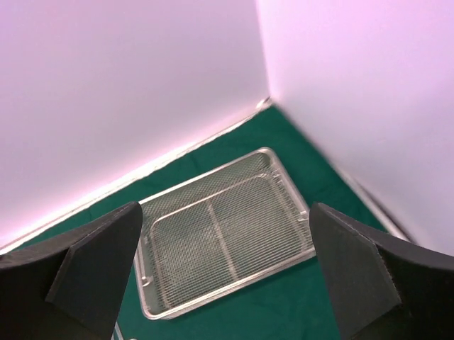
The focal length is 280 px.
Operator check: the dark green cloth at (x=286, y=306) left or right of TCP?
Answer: right
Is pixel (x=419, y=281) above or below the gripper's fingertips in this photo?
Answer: below
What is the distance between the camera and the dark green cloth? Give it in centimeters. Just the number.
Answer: 50.2
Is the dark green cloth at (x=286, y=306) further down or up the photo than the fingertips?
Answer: down
